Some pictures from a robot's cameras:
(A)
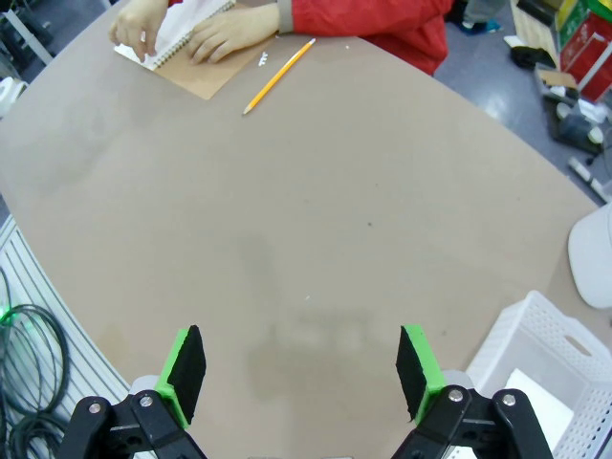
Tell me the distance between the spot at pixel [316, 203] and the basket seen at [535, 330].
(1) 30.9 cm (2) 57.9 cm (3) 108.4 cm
1
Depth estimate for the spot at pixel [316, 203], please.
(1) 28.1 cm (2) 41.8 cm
2
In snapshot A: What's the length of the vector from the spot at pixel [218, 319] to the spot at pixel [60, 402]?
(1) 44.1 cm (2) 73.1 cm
1
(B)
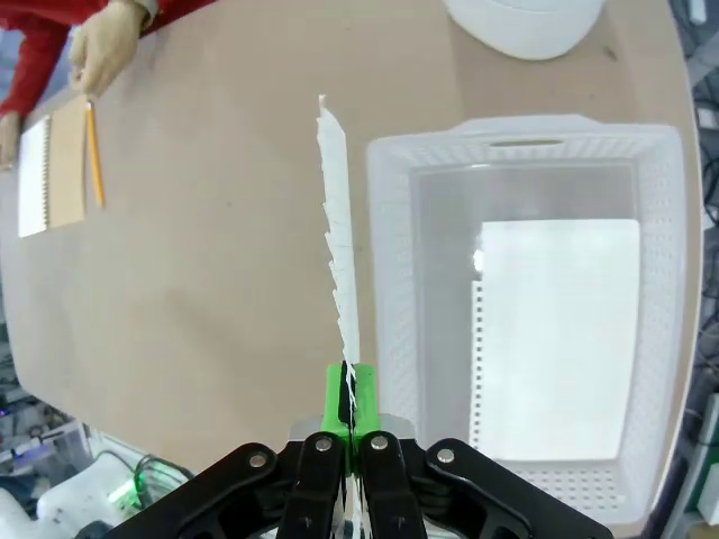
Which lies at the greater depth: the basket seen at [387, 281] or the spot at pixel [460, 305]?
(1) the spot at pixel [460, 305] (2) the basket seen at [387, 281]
1
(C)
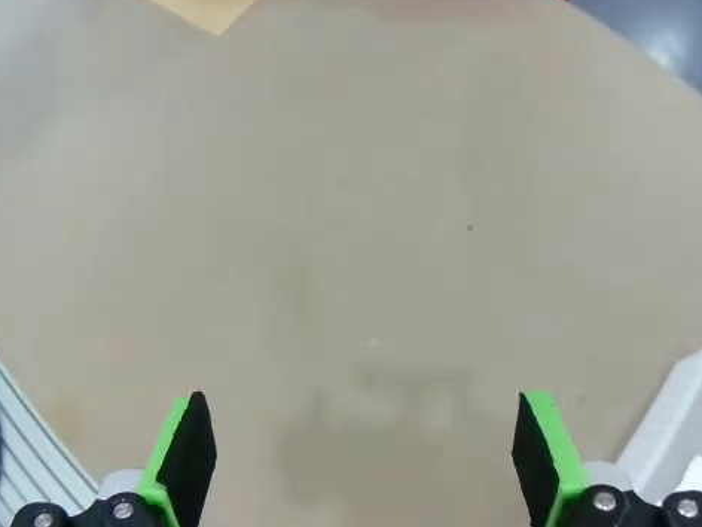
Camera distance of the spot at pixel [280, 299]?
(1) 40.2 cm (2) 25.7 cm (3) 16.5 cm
1
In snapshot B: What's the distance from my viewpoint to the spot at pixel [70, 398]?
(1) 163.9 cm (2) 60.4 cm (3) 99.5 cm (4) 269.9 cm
2
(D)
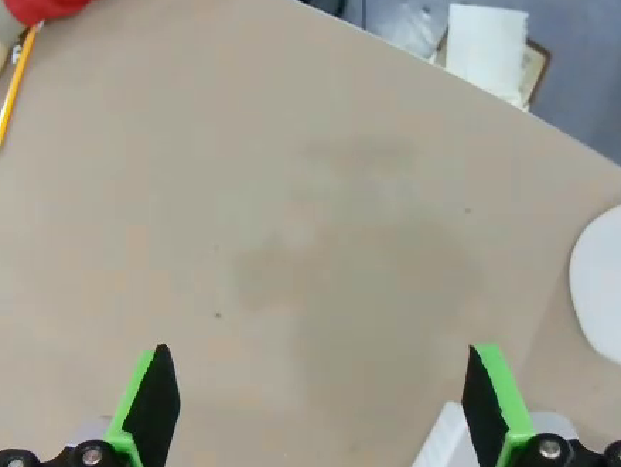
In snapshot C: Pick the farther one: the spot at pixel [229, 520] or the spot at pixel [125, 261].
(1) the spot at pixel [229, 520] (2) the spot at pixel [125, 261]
2
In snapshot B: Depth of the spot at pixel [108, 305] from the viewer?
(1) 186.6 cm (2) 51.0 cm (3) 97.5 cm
2
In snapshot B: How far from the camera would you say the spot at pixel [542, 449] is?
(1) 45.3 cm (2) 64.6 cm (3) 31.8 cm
3
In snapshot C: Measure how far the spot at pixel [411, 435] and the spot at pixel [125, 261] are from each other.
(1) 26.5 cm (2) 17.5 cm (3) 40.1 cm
1
